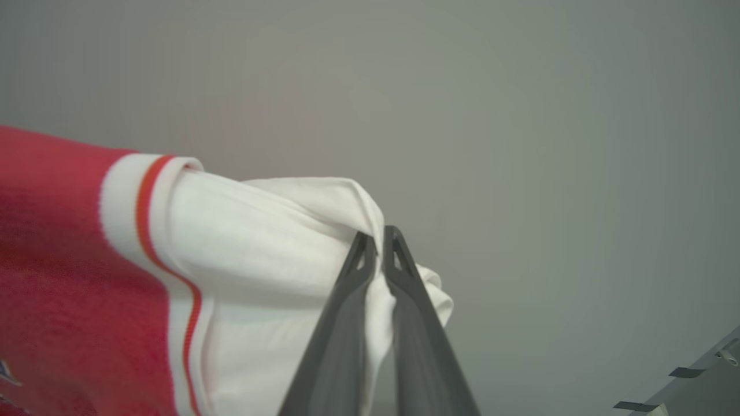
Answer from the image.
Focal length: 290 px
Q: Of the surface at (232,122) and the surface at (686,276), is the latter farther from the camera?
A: yes
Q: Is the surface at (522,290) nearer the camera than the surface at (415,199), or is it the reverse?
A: the surface at (415,199)
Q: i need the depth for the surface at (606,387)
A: 0.384 m
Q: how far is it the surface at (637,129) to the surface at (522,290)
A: 0.181 m
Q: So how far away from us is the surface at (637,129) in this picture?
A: 0.209 m
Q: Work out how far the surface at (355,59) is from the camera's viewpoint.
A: 0.201 m
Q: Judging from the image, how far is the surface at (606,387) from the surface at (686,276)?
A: 0.214 m
